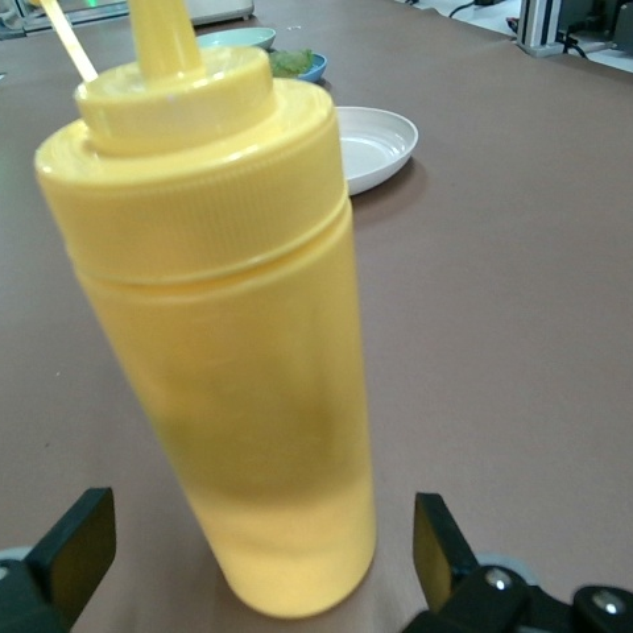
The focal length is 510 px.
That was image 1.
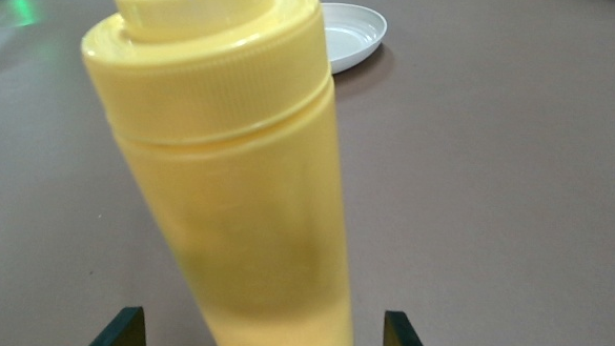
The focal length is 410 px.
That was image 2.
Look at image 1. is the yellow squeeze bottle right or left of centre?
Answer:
left
